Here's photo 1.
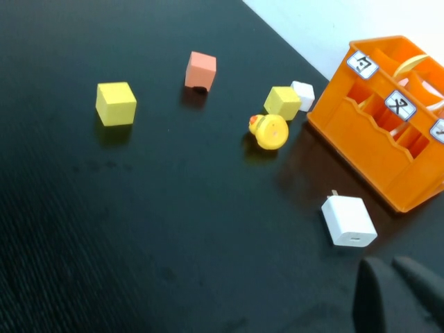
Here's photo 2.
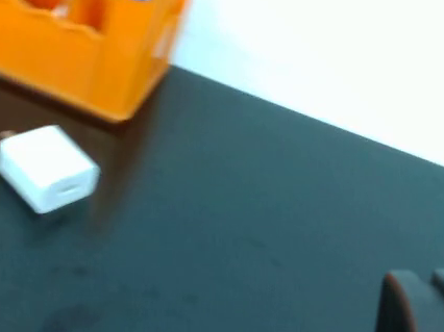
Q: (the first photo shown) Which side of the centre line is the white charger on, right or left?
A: Right
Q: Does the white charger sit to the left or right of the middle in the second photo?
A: Left
